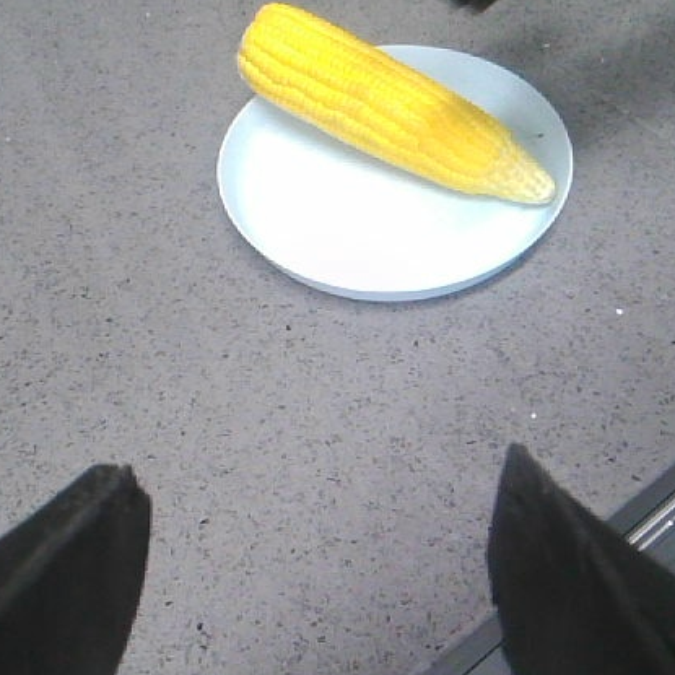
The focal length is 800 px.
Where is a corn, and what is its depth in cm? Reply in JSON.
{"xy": [301, 60], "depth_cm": 40.9}
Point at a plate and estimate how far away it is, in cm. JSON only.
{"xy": [344, 222], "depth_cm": 41.4}
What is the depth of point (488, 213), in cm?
41.0
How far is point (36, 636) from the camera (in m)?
0.084
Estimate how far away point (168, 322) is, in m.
0.391
